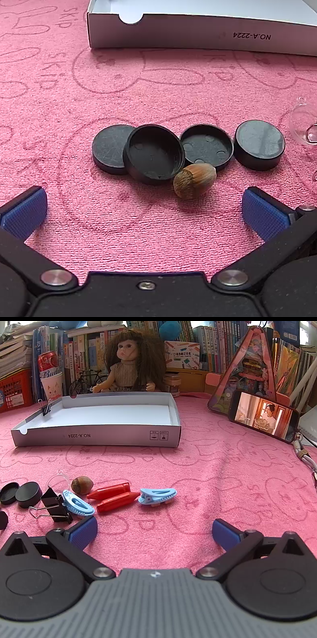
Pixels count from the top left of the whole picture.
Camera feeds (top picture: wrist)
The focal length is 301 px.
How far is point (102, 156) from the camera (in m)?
0.170
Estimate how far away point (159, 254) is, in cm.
13.6
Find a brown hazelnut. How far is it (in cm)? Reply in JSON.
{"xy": [195, 181], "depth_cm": 14.7}
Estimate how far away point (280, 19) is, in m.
0.329
